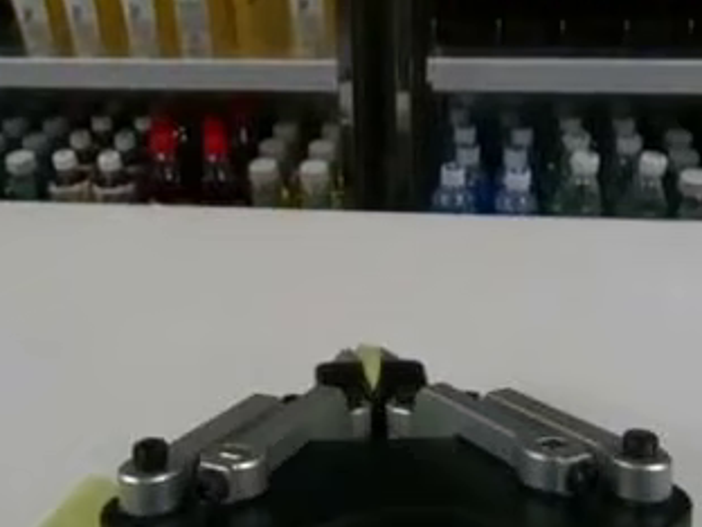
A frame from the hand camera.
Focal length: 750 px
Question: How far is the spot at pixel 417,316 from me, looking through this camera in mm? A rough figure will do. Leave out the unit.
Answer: 350

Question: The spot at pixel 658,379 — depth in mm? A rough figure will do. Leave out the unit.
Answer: 308

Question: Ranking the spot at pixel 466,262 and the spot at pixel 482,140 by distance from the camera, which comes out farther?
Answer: spot at pixel 482,140

